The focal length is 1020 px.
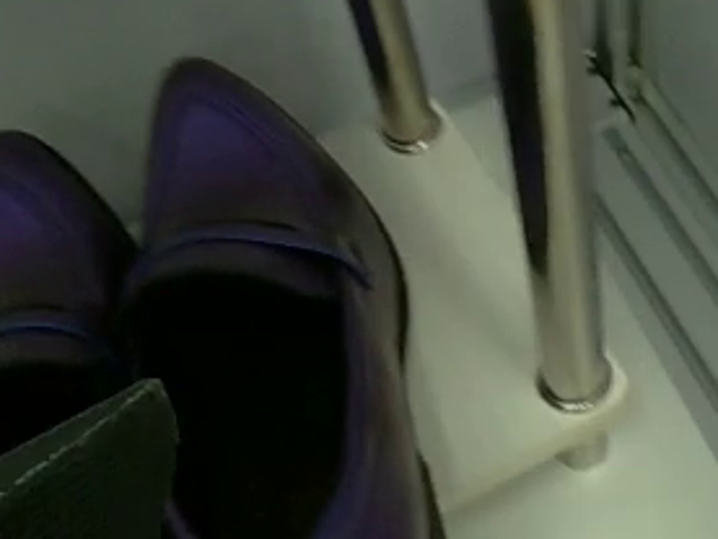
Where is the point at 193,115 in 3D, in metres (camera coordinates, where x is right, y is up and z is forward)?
(-0.068, 0.064, 0.437)

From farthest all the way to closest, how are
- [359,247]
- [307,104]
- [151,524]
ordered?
1. [307,104]
2. [359,247]
3. [151,524]

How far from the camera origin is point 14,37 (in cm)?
46.3

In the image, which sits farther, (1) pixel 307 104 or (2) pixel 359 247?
(1) pixel 307 104

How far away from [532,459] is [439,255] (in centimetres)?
10.4

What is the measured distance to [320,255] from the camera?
0.372m

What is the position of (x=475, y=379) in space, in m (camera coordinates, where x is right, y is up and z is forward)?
(0.047, -0.044, 0.405)

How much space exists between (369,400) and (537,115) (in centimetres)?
10.5

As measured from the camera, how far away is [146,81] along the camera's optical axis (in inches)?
19.54

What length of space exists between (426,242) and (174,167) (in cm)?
11.2

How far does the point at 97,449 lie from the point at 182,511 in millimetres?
174

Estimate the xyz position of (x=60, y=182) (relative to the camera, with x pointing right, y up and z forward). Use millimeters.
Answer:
(-123, 36, 444)

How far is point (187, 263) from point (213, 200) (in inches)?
1.74

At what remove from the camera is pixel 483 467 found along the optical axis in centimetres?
38.7

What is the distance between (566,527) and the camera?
42.4 centimetres

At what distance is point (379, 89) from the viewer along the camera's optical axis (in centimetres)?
46.1

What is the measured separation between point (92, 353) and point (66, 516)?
0.776 feet

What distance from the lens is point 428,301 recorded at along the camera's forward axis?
1.418ft

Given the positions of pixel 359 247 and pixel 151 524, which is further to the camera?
pixel 359 247

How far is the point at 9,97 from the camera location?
0.484m

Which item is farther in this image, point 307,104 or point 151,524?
point 307,104

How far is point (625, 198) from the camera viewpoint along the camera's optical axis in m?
0.520

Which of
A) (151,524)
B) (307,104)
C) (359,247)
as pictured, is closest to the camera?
(151,524)
